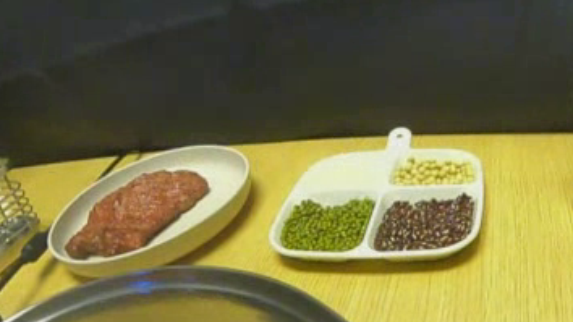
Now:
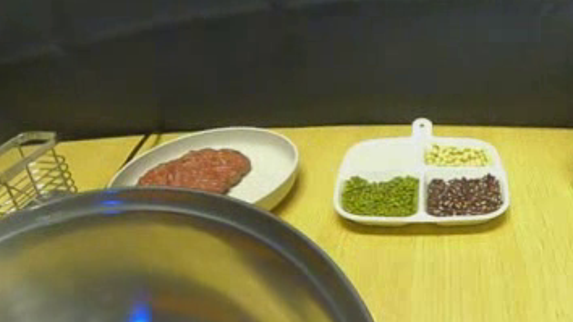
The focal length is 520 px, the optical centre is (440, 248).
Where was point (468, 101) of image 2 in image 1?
[463, 103]
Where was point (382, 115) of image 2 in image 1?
[366, 125]
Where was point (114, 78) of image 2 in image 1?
[94, 97]
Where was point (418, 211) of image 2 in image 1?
[363, 243]
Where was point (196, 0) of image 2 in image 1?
[161, 11]
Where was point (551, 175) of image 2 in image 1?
[546, 193]
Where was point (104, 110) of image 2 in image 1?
[94, 130]
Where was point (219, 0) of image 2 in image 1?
[183, 9]
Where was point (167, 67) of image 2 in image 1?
[142, 83]
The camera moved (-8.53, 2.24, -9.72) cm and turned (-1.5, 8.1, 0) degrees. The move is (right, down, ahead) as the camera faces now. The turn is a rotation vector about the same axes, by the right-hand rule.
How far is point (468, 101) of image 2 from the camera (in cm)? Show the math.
Match in image 1: (463, 103)
Lens distortion: too large to triangulate
Depth: about 60.7 cm
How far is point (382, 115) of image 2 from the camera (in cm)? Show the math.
Match in image 1: (366, 125)
Lens distortion: too large to triangulate
Depth: about 62.1 cm
